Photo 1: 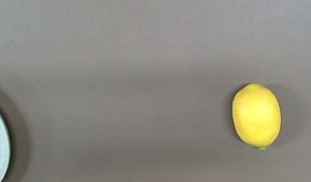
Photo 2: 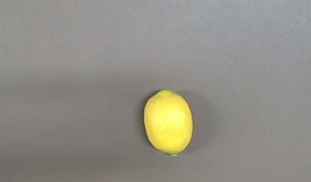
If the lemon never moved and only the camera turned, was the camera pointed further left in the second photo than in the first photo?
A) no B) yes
A
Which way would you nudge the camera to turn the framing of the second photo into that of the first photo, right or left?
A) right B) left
B
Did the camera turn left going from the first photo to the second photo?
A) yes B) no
B
